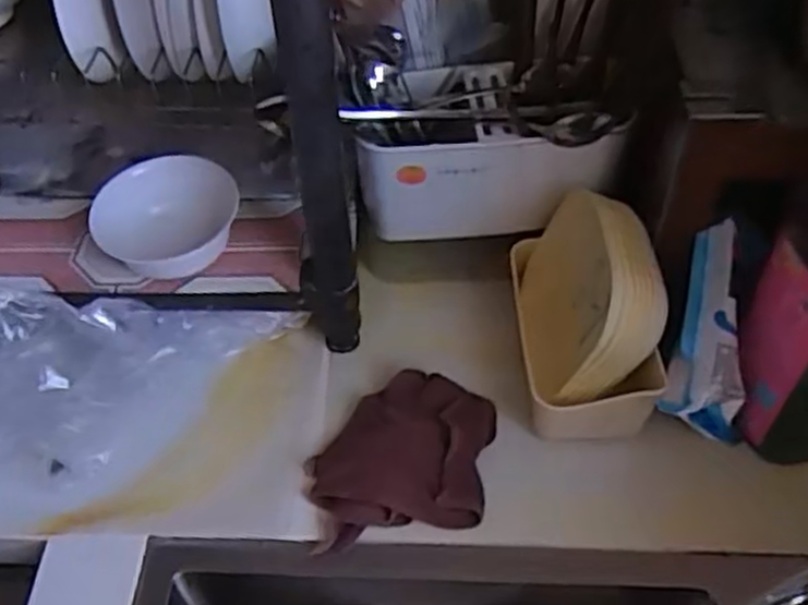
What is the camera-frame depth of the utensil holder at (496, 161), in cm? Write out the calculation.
Opposite edges: (355, 153), (629, 127)
Actual size across the view ≈ 21.4 cm
Size in the image = sqrt((629 - 355)^2 + (153 - 127)^2) = 275 px
Focal length ≈ 840 px
Distance from the camera = focal length * actual size / size in the image = 840 * 21.4 / 275 = 65.4 cm
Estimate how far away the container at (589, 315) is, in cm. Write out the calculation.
Opposite edges: (575, 191), (610, 438)
Actual size across the view ≈ 18.1 cm
Size in the image = sqrt((610 - 575)^2 + (438 - 191)^2) = 249 px
Distance from the camera = focal length * actual size / size in the image = 840 * 18.1 / 249 = 61.1 cm
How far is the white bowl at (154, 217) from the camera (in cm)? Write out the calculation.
Opposite edges: (88, 212), (237, 212)
Actual size across the view ≈ 11.3 cm
Size in the image = 237 - 88 = 149 px
Distance from the camera = focal length * actual size / size in the image = 840 * 11.3 / 149 = 63.7 cm
